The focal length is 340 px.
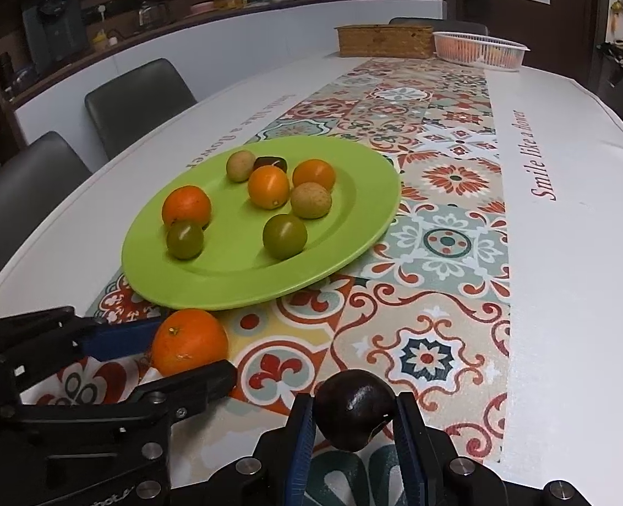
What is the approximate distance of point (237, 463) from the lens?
2.85 inches

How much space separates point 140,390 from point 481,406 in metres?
0.147

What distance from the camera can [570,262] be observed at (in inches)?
7.19

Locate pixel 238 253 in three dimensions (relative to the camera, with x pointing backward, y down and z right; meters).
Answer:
(-0.229, 0.000, -0.050)

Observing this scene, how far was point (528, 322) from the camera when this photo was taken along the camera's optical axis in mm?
155

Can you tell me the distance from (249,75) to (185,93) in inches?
22.76

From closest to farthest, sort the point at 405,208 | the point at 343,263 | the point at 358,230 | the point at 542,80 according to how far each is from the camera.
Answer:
1. the point at 343,263
2. the point at 358,230
3. the point at 405,208
4. the point at 542,80

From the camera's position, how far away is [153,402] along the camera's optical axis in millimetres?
108

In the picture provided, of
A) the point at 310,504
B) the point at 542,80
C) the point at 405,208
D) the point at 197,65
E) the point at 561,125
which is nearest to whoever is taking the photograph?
the point at 310,504

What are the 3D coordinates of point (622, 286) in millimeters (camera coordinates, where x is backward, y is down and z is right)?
(-159, 12, 210)

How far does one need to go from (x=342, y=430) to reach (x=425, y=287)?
111mm

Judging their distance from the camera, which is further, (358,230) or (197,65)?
(197,65)

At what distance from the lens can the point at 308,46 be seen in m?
1.742

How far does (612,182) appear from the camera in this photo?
0.257m

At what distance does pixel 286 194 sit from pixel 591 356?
0.232 meters

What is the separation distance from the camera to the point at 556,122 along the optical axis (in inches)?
15.23

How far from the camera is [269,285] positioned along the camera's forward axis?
18.0cm

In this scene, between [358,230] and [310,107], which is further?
[310,107]

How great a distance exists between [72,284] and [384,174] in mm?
290

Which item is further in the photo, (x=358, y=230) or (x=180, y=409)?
(x=358, y=230)

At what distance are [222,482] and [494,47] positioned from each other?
94.9 centimetres

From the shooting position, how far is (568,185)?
25.5 cm

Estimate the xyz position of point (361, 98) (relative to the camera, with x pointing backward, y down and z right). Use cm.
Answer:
(-49.0, -24.5, 7.0)
